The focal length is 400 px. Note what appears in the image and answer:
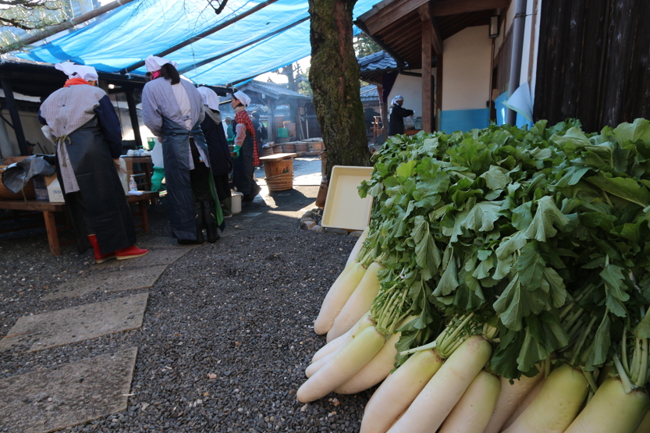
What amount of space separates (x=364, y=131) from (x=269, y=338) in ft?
12.5

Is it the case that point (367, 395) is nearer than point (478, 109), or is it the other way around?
point (367, 395)

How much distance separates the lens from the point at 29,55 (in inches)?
302

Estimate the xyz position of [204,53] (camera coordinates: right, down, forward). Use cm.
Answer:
(-271, -370, 937)

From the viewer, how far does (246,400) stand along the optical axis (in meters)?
2.13

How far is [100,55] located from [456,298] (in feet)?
29.0

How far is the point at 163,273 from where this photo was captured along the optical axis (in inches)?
163

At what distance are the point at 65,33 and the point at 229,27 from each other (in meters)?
2.91

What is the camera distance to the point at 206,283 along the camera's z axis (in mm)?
3834

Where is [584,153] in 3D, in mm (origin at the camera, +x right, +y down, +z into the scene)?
(861, -209, 1306)

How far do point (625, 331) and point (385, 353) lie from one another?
0.96m

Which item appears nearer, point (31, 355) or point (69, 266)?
point (31, 355)

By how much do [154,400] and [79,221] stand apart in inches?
126

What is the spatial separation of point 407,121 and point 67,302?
12200 millimetres

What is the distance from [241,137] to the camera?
7843mm

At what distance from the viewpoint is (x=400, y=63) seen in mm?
11279

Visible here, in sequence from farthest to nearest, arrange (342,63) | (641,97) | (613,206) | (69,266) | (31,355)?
(342,63), (69,266), (31,355), (641,97), (613,206)

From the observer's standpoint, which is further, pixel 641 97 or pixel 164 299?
pixel 164 299

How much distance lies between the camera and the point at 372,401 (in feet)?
5.56

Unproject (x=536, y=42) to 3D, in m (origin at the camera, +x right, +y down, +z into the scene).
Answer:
(1.73, -1.42, 3.25)

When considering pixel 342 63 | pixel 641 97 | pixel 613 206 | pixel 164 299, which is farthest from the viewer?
pixel 342 63

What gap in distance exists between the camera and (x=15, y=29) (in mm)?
6786

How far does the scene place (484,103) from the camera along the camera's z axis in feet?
26.6
